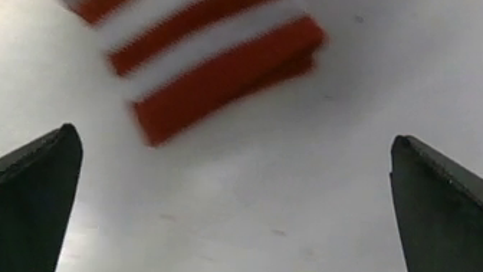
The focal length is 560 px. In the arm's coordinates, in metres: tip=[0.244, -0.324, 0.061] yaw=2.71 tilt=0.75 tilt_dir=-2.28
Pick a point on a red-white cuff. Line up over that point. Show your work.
Red-white cuff: pixel (206, 25)
Going straight down, the gripper lands at: (205, 104)
Offset right in the picture ≈ 0.000 m
Offset up in the picture ≈ 0.028 m
Picture right, in the arm's axes = (cos(yaw), sin(yaw)) = (cos(2.71), sin(2.71)) = (-0.908, 0.418)
Picture up, in the arm's axes = (-sin(yaw), cos(yaw)) = (-0.418, -0.908)
Move = offset right × picture right + offset up × picture up = 0.000 × (-0.908, 0.418) + 0.028 × (-0.418, -0.908) = (-0.012, -0.025) m
Target = tip + move = (0.244, -0.324) + (-0.012, -0.025) = (0.232, -0.349) m
Length of the move = √((-0.012)² + (-0.025)²) = 0.028 m
Lined up before moving (within 0.02 m)? 0.028 ≥ 0.02, so no
